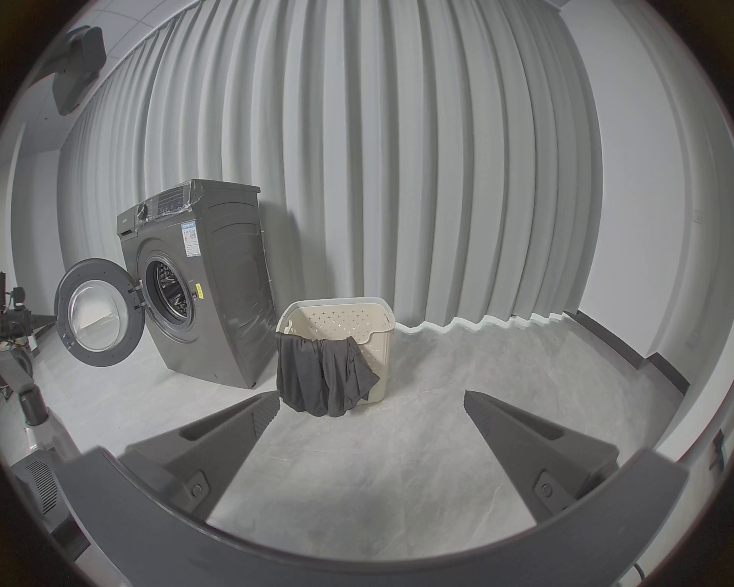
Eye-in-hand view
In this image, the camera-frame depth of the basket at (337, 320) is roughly 82 cm.
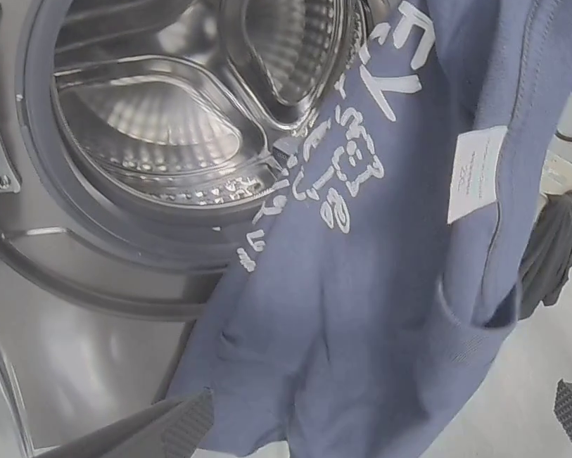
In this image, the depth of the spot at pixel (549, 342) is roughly 71 cm.
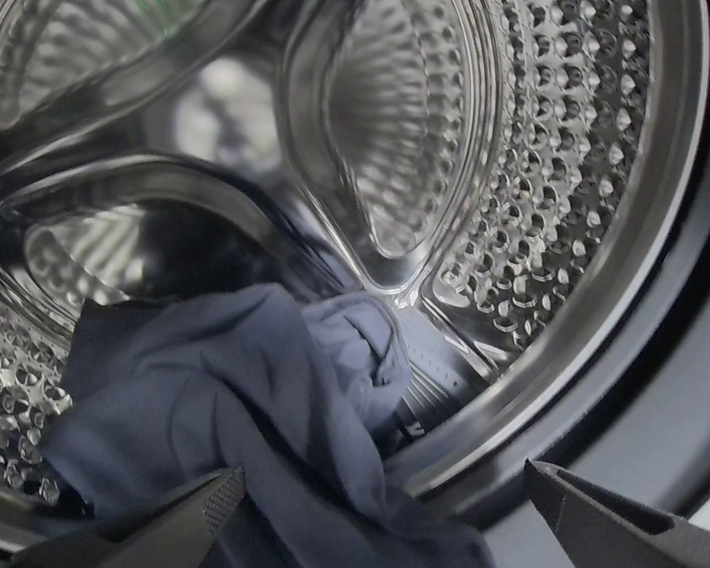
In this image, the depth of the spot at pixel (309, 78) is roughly 20 cm.
